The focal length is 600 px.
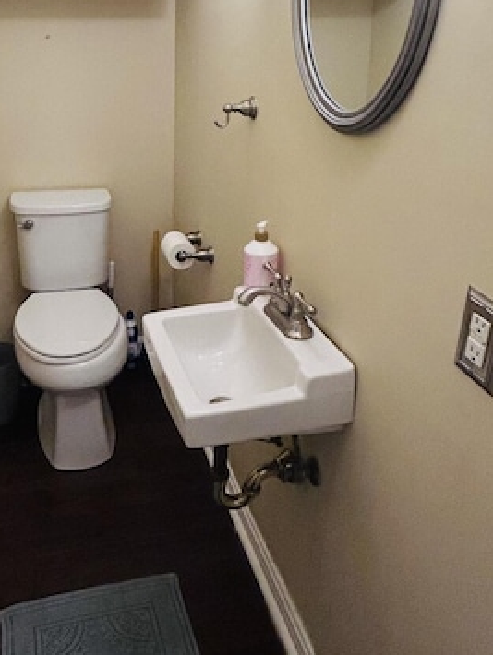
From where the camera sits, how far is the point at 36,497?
2.04 m

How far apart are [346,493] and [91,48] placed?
173cm

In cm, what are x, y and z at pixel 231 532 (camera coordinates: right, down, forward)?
(-6, 58, 199)

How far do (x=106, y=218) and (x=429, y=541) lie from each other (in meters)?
1.63

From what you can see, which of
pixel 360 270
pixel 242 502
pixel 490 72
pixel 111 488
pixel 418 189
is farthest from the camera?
pixel 111 488

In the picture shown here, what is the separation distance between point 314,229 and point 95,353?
94 cm

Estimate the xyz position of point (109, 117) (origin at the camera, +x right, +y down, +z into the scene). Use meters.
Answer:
(-0.54, -0.84, 2.21)

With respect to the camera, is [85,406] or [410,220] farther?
[85,406]

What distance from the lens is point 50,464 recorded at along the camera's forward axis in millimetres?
2170

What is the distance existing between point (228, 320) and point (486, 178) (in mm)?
844

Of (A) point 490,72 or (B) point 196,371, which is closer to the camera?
(A) point 490,72

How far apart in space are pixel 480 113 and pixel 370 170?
0.94 feet

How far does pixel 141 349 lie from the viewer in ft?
8.61

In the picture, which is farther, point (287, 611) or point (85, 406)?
point (85, 406)

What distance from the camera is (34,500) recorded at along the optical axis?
2031 mm

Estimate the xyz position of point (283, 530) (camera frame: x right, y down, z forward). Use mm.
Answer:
(77, 481, 1680)

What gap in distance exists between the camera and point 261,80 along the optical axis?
4.75 ft

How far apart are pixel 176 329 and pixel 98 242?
94cm

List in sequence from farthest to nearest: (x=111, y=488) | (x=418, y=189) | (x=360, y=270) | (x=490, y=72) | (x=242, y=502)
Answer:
(x=111, y=488) → (x=242, y=502) → (x=360, y=270) → (x=418, y=189) → (x=490, y=72)

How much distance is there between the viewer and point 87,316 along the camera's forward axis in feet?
6.88

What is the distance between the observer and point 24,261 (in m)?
2.23

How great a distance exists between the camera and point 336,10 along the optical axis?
107cm

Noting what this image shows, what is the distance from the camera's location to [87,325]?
2041 millimetres
